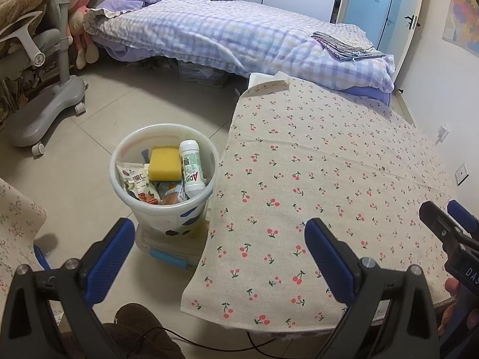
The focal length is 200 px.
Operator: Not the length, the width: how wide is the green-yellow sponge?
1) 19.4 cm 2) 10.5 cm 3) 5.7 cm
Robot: 3) 5.7 cm
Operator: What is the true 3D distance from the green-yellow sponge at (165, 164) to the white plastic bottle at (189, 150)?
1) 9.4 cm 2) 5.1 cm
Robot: 2) 5.1 cm
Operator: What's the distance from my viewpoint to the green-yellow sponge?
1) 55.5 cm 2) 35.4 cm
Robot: 2) 35.4 cm
